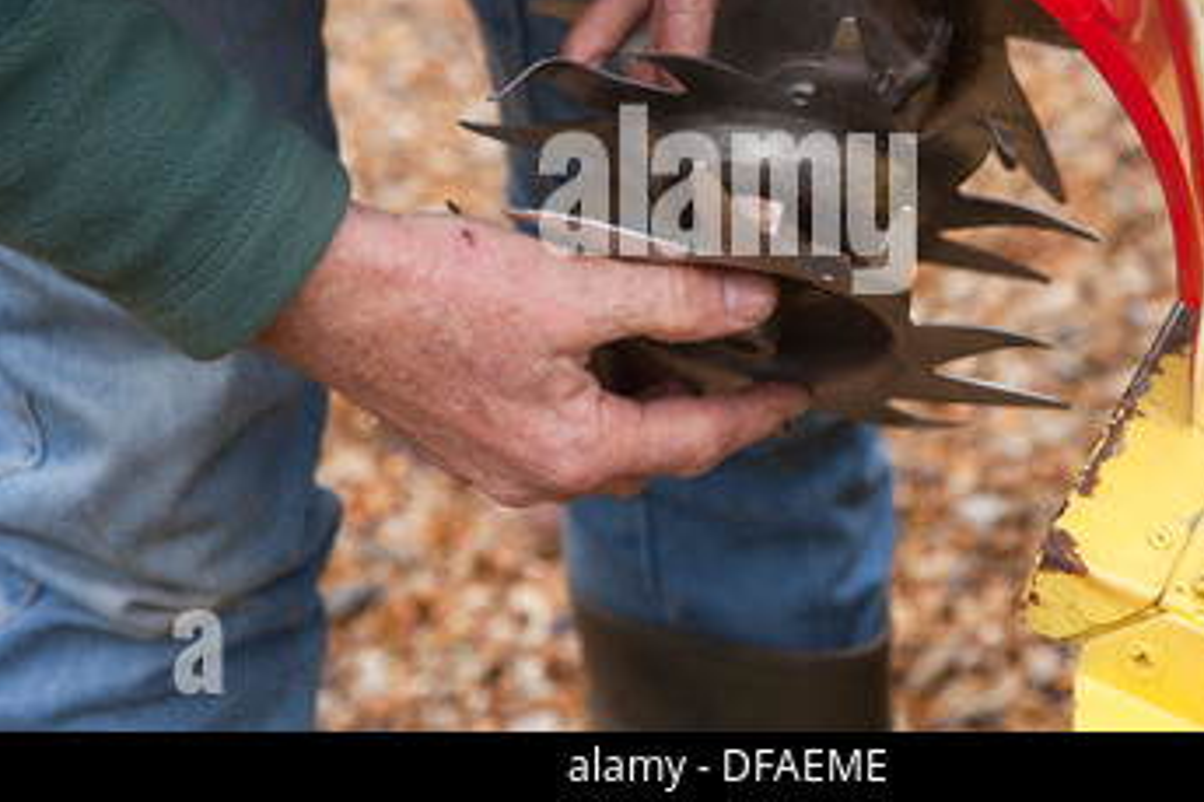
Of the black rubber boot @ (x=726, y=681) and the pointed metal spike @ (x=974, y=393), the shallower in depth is the pointed metal spike.
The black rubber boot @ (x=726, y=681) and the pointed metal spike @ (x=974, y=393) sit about 0.294 m from each other.
